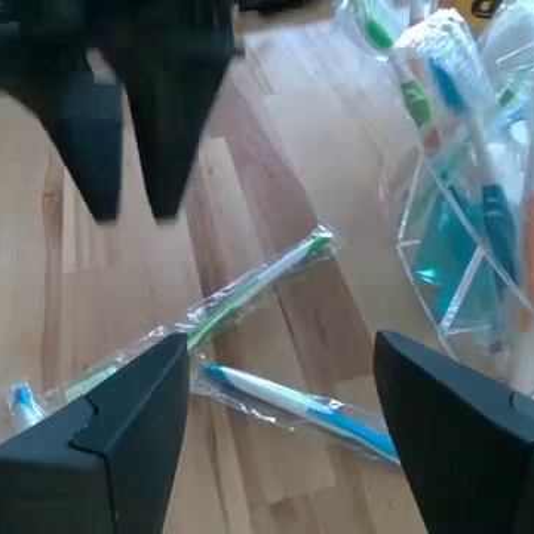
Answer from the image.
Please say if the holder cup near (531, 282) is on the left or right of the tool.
Going by the photo, right.

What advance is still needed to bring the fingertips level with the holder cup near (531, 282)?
Estimated 3.2 in.

